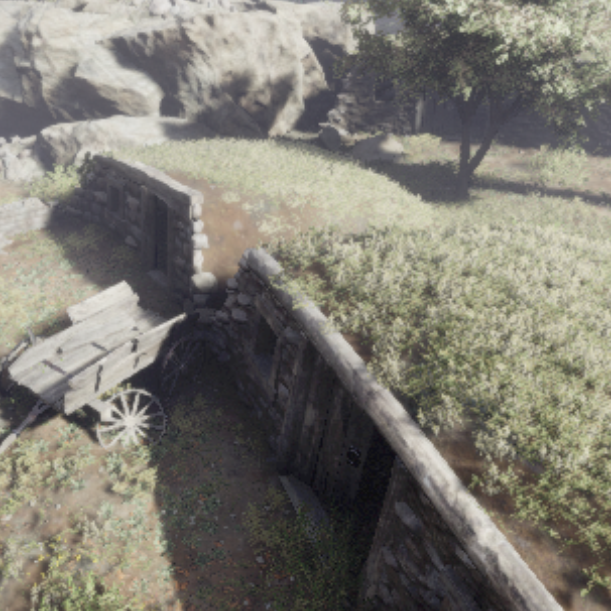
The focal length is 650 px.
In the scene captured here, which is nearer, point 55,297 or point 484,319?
point 484,319

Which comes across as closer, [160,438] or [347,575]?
[347,575]

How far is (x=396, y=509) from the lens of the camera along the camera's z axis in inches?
299

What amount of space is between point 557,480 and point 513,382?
116 cm

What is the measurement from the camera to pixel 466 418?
7507 mm

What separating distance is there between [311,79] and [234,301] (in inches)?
661

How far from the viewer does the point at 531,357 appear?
26.4 feet

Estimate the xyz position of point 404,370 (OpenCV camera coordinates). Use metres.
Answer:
(1.17, 0.73, 8.29)

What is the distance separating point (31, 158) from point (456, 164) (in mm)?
13840

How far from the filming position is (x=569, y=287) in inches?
367

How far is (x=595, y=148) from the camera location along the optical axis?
20208 millimetres

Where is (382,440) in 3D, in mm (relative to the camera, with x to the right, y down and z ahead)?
(1200, 2139, 11289)

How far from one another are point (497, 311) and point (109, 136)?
579 inches

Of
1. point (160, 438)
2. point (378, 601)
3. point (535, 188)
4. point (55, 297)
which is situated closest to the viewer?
point (378, 601)

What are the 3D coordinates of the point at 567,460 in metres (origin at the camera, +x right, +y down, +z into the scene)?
(2.48, 1.43, 6.82)

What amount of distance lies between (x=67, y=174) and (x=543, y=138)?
15268 millimetres

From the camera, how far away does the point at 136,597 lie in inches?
312

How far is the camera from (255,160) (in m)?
15.2

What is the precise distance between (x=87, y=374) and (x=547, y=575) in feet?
21.9

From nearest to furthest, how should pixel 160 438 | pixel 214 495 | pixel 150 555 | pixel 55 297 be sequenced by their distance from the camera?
1. pixel 150 555
2. pixel 214 495
3. pixel 160 438
4. pixel 55 297

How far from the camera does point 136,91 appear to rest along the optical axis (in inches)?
786

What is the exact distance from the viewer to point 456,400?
7.63 meters
